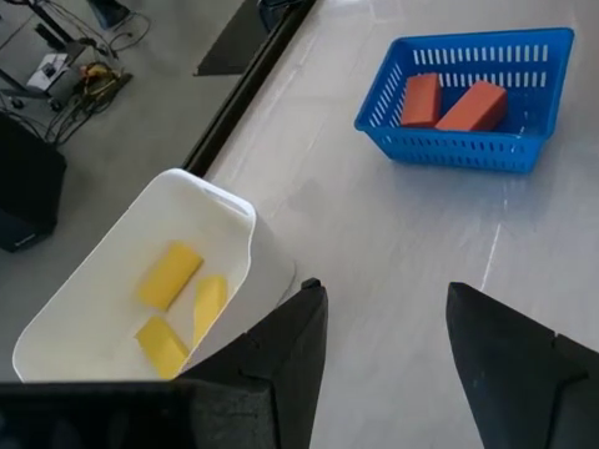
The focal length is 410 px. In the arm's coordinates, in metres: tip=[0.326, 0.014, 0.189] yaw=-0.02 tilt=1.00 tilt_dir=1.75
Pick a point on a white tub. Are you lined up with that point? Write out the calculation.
White tub: pixel (217, 255)
Where the gripper would land if lowered straight down: (455, 421)
Gap right in the image ≈ -0.203 m
Gap up in the image ≈ 0.159 m
Image right, in the arm's axes = (cos(yaw), sin(yaw)) = (cos(-0.02), sin(-0.02)) = (1.000, -0.020)
Image up, in the arm's axes = (-sin(yaw), cos(yaw)) = (0.020, 1.000)
Move = gap right · image right + gap up · image up = -0.203 · (1.000, -0.020) + 0.159 · (0.020, 1.000) = (-0.200, 0.163) m
Target = tip + move = (0.326, 0.014) + (-0.200, 0.163) = (0.126, 0.177) m
Distance to move = √((-0.200)² + 0.163²) = 0.258 m
Lined up (within 0.02 m)? 0.258 ≥ 0.02, so no
